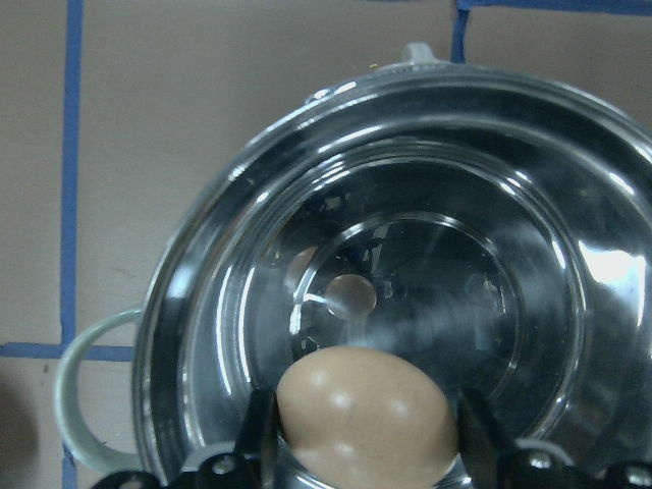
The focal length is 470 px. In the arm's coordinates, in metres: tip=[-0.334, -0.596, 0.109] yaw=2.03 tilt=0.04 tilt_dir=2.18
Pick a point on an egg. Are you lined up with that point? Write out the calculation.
Egg: at (366, 412)
Going straight down, the gripper lands at: (365, 415)
Error right in the image ≈ -0.002 m
Error up in the image ≈ 0.011 m
Image right, in the arm's axes = (cos(yaw), sin(yaw)) = (cos(2.03), sin(2.03)) = (-0.443, 0.896)
Image up, in the arm's axes = (-sin(yaw), cos(yaw)) = (-0.896, -0.443)
Move = error right × image right + error up × image up = -0.002 × (-0.443, 0.896) + 0.011 × (-0.896, -0.443) = (-0.009, -0.007) m
New position = tip + move = (-0.334, -0.596) + (-0.009, -0.007) = (-0.343, -0.603) m
Distance to move = √((-0.009)² + (-0.007)²) = 0.011 m
Lined up (within 0.02 m)? 0.011 < 0.02, so yes
